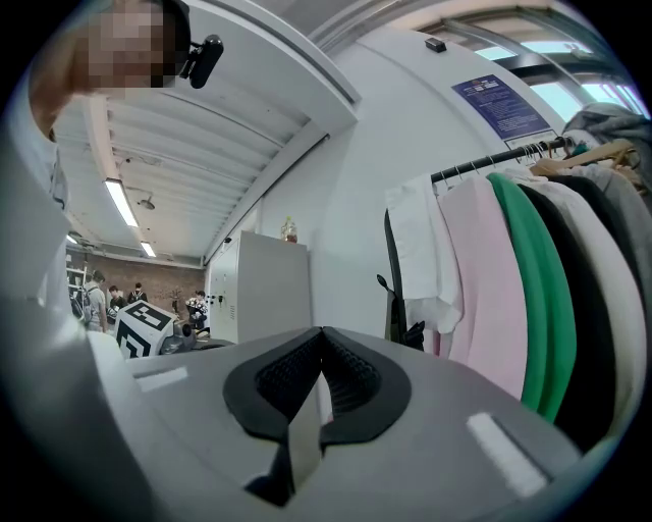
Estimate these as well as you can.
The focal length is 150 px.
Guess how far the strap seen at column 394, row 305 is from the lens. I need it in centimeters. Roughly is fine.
36
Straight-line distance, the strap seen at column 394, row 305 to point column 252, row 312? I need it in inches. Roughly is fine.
22
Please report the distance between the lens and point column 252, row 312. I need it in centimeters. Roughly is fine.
59
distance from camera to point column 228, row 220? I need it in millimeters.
2226
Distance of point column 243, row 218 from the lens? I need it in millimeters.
1938
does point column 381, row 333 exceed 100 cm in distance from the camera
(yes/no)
no
